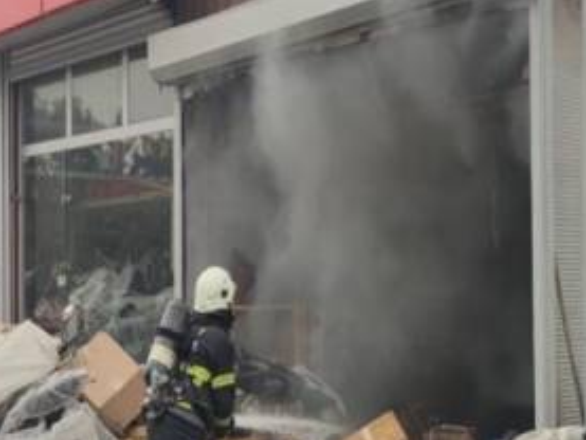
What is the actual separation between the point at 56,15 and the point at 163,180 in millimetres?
1639

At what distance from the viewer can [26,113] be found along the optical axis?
34.9 feet

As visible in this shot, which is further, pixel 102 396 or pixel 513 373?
pixel 513 373

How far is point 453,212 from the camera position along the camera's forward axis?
8849 mm

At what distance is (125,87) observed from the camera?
30.5ft

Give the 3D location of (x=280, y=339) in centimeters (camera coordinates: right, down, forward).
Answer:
(-10, 94, 817)

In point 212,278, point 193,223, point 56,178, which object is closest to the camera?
point 212,278

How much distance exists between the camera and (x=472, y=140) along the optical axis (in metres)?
8.40

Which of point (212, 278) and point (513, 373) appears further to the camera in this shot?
point (513, 373)

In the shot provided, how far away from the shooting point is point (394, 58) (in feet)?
24.0

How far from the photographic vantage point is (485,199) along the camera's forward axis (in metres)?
8.73

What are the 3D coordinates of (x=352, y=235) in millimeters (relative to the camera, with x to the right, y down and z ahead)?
(495, 133, 8668)

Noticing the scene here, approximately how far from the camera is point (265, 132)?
320 inches

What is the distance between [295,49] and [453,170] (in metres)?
2.25

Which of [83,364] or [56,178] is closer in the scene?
[83,364]

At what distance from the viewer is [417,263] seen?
8.90 m

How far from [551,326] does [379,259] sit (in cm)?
322

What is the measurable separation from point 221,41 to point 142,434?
2749mm

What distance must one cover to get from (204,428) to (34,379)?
8.89 ft

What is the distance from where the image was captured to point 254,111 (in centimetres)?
806

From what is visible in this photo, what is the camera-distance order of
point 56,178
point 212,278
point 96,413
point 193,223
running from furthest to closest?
point 56,178 → point 193,223 → point 96,413 → point 212,278

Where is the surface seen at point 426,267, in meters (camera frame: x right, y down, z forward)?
(1.14, 0.41, 8.90)

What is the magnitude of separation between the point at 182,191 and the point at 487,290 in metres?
2.70
